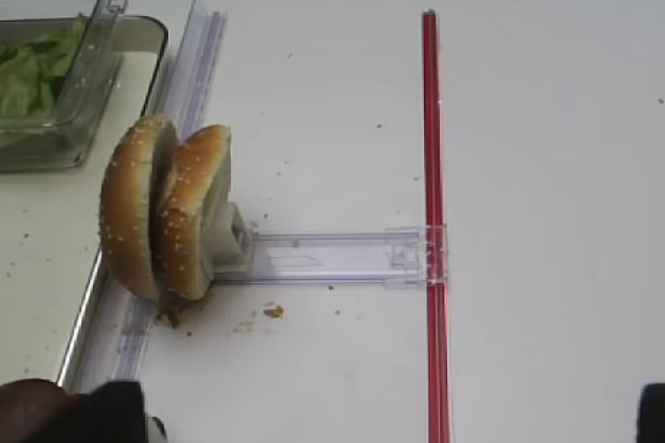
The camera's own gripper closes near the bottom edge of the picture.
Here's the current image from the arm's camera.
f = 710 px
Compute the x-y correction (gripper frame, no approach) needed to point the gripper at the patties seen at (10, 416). left: 15.3 cm, then down: 9.8 cm
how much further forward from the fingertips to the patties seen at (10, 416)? 14.5 cm
